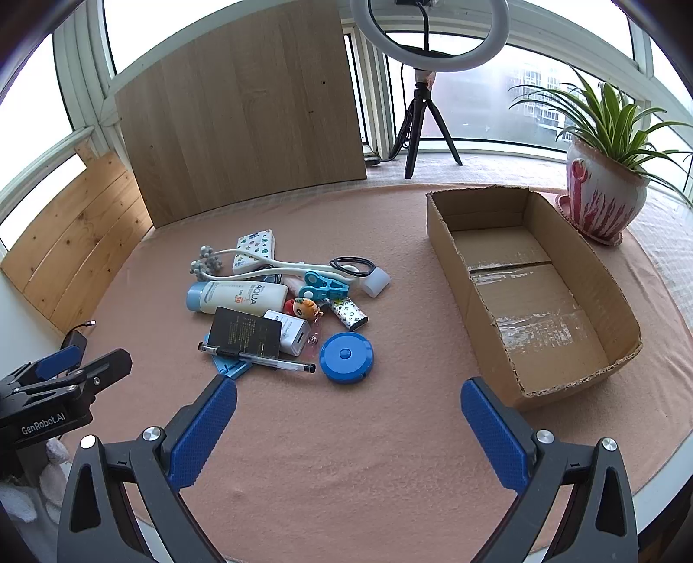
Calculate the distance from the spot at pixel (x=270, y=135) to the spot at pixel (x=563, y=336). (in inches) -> roughly 22.0 in
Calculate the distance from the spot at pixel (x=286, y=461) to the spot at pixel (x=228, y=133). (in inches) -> roughly 21.9 in
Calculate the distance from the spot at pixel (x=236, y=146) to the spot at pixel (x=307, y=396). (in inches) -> roughly 19.2 in
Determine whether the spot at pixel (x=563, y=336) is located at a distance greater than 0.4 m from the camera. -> no
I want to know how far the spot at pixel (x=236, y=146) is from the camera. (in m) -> roughly 0.440 m
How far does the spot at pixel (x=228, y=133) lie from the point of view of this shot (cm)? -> roughly 42.0 cm
